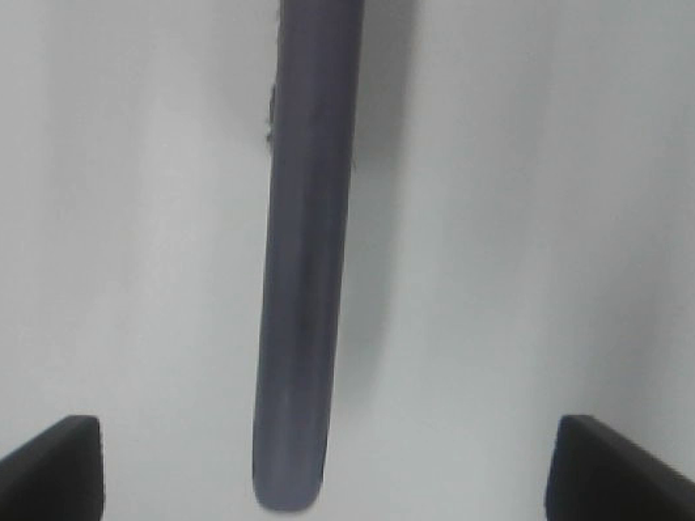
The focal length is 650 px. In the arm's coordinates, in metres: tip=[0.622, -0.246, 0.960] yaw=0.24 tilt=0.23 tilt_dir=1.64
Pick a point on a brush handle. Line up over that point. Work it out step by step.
Brush handle: pixel (320, 38)
Spot straight below the gripper: (310, 351)
Offset right in the picture ~ 0.004 m
Offset up in the picture ~ 0.100 m
Picture right, in the arm's axes = (cos(yaw), sin(yaw)) = (cos(0.24), sin(0.24)) = (0.971, 0.238)
Picture up, in the arm's axes = (-sin(yaw), cos(yaw)) = (-0.238, 0.971)
Move = offset right * picture right + offset up * picture up = 0.004 * (0.971, 0.238) + 0.100 * (-0.238, 0.971) = (-0.020, 0.098) m
Target = tip + move = (0.622, -0.246) + (-0.020, 0.098) = (0.602, -0.148) m
Length of the move = sqrt((-0.020)**2 + 0.098**2) = 0.100 m
Already lined up (within 0.02 m)? 0.100 >= 0.02, so no
